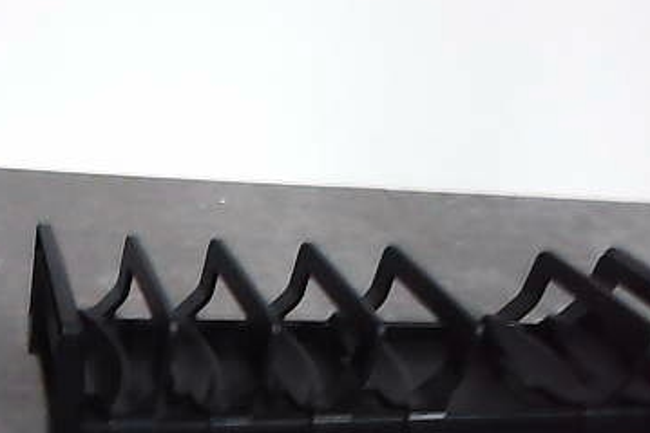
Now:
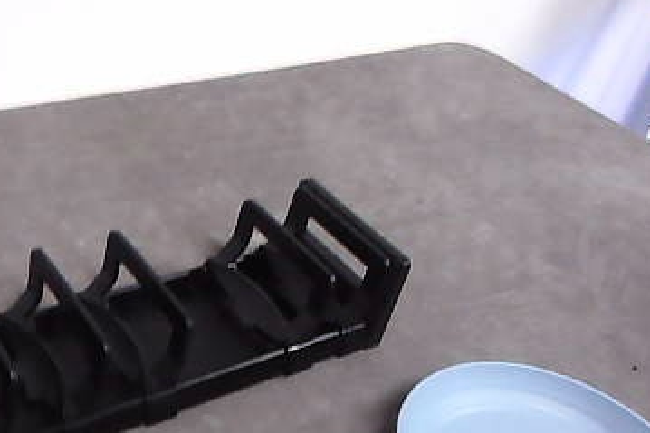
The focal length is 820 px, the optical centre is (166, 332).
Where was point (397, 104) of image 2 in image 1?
out of view
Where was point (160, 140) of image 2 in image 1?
[427, 228]
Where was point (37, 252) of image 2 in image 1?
[307, 246]
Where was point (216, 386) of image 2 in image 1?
[490, 431]
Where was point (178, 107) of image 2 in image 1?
[448, 208]
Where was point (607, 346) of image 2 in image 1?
out of view
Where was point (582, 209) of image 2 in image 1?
out of view
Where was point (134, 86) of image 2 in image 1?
[403, 186]
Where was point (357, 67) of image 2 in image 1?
[649, 211]
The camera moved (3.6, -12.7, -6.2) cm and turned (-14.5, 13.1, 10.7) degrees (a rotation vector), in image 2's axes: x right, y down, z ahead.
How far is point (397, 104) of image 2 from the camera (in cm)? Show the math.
In image 1: out of view, so can't triangulate
Depth ≈ 94.1 cm
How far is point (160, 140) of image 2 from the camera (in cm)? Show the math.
In image 1: (427, 228)
Lens distortion: small
With the camera's turn undone = (427, 228) rotated by (14.5, -13.1, -10.7) degrees = (199, -17)
Disparity in y = -17 - 140 = -157 px
Pixels from centre = -17 - 332 = -349 px
Depth = (focal length · move down - pixels from centre · move ahead) / disparity = (820 · (-12.7) - (-349) · (-6.2)) / (-157) = (-10414 - 2163.8) / (-157) = -12577.8 / (-157) = 80.1 cm
